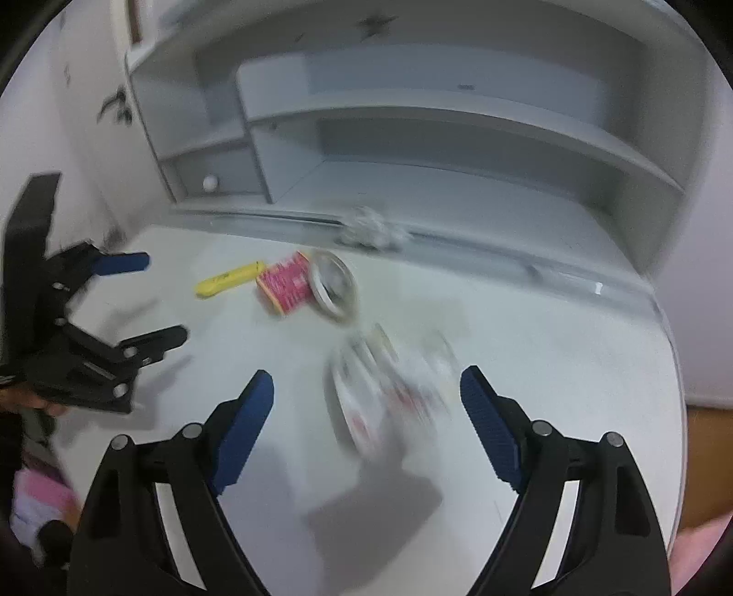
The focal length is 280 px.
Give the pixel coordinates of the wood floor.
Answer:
(705, 459)

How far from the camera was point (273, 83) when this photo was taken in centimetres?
26.3

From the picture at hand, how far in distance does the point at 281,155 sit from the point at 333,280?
22.5cm

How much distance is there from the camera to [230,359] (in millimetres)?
201

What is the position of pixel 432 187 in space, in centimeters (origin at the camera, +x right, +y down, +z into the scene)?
(8.2, -14.5, 33.3)

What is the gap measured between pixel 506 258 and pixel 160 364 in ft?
1.105

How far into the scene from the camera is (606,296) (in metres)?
0.192

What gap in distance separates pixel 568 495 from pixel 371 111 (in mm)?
335

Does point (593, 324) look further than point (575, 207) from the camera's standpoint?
No

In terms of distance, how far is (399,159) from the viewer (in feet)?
1.278

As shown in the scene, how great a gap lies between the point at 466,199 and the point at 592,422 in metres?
0.272

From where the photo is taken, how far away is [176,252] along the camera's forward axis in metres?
0.322

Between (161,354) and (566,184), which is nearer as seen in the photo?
(161,354)

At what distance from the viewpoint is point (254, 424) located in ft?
0.294

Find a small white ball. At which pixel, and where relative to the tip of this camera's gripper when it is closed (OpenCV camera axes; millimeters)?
(209, 182), offset (-253, -225, 240)

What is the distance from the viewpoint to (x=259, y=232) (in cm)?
31.4

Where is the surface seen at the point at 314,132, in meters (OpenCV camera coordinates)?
(-0.083, -0.262, 0.376)

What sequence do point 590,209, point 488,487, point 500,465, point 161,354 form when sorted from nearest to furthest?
point 500,465 → point 488,487 → point 161,354 → point 590,209

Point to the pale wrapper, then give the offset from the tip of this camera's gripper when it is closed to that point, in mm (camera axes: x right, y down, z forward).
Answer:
(393, 394), offset (15, 22, 40)

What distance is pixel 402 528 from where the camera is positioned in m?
0.115

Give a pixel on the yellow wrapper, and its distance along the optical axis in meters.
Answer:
(229, 284), 0.254 meters
